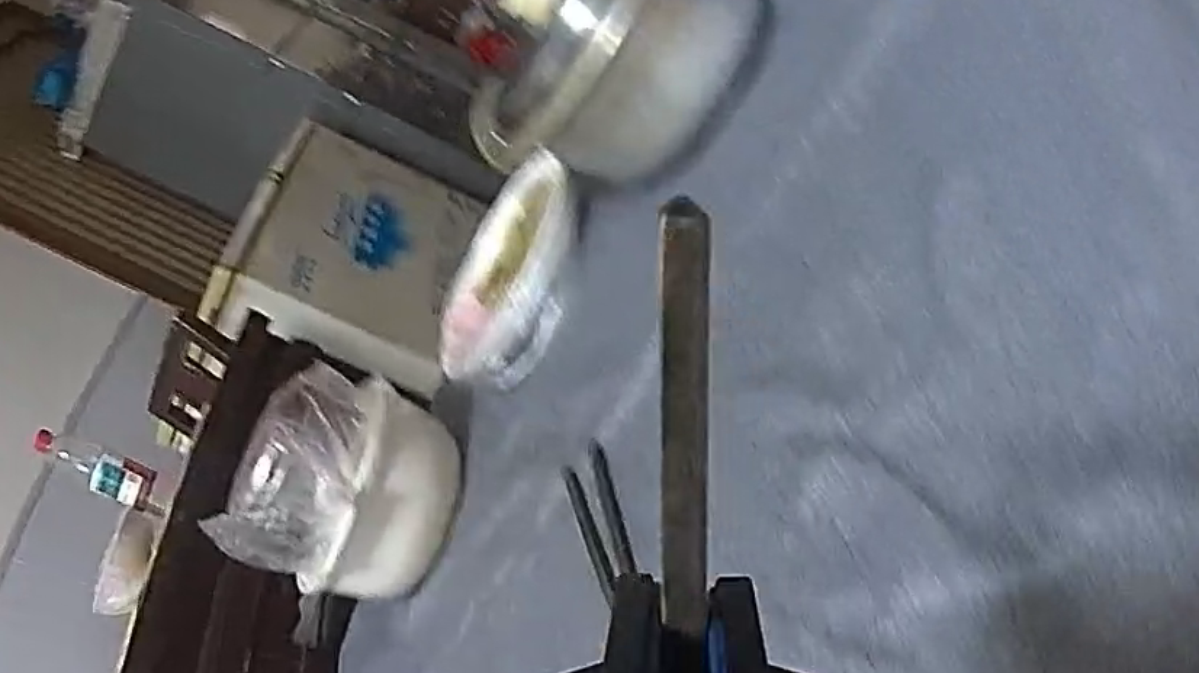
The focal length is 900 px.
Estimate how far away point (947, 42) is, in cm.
36.1
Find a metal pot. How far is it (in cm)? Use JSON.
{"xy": [643, 47], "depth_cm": 48.5}
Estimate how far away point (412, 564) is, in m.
0.626
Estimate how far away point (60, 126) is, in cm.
260.8
